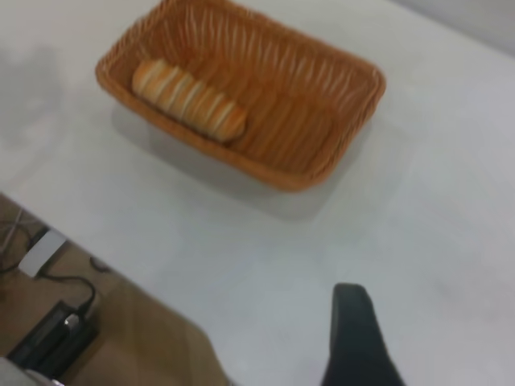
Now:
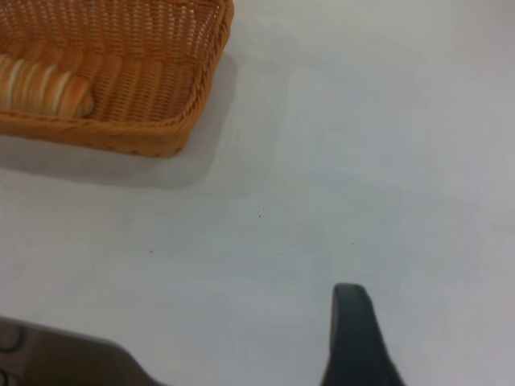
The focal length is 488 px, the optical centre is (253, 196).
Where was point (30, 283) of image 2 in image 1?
[154, 261]
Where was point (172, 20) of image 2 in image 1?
[329, 79]
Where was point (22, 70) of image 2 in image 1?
[199, 91]
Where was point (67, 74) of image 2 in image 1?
[232, 103]
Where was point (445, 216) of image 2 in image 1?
[512, 331]
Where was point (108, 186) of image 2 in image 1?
[233, 203]
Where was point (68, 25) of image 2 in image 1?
[244, 56]
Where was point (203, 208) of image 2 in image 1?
[302, 248]
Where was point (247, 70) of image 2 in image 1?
[379, 135]
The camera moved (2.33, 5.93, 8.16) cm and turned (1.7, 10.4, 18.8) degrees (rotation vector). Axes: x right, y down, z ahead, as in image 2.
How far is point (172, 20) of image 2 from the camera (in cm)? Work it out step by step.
Match in image 1: (329, 79)
Lens distortion: small
Corrected for the turn = (329, 79) rotated by (-1.7, -10.4, -18.8) degrees = (202, 91)
Disparity in y = 91 - 20 = 71 px
Pixels from centre = 91 - 196 = -105 px
Depth = (focal length * move down - pixels from centre * move ahead) / disparity = (488 * 5.93 - (-105) * 8.16) / 71 = (2893.84 - (-856.8)) / 71 = 3750.64 / 71 = 52.8 cm
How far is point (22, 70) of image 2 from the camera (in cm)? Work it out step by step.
Match in image 1: (199, 91)
Lens distortion: small
Corrected for the turn = (199, 91) rotated by (-1.7, -10.4, -18.8) degrees = (78, 140)
Disparity in y = 140 - 70 = 70 px
Pixels from centre = 140 - 196 = -56 px
Depth = (focal length * move down - pixels from centre * move ahead) / disparity = (488 * 5.93 - (-56) * 8.16) / 70 = (2893.84 - (-456.96)) / 70 = 3350.8 / 70 = 47.9 cm
